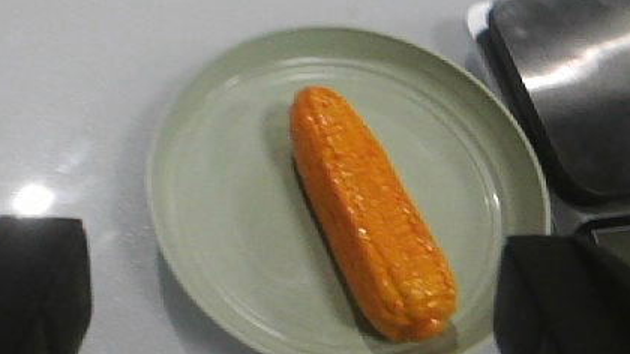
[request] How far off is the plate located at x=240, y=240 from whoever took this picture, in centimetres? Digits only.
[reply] 34.7
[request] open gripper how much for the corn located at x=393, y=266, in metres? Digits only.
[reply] 0.042
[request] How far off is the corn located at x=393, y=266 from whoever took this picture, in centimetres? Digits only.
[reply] 31.0
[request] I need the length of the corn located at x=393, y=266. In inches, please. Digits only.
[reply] 5.0
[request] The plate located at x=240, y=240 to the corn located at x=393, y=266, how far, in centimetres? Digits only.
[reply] 7.7
